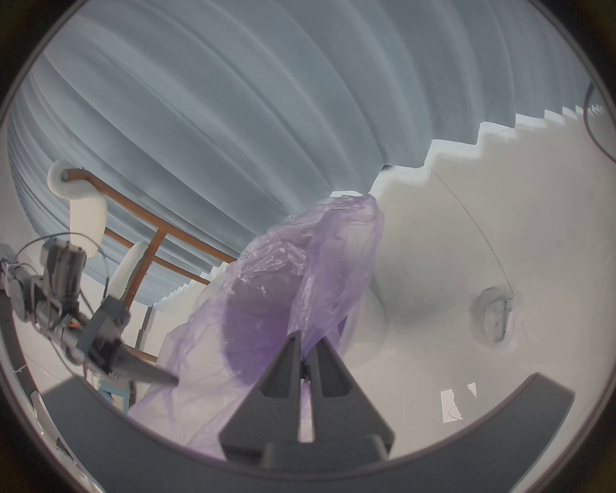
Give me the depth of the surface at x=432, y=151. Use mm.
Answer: 428 mm
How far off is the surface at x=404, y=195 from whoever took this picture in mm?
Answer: 424 mm
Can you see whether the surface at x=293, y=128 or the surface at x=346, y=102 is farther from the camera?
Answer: The surface at x=293, y=128
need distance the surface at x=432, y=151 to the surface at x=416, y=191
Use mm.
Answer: 197 mm
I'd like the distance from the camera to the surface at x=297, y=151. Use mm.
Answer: 442 mm
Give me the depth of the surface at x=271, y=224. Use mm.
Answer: 613 mm
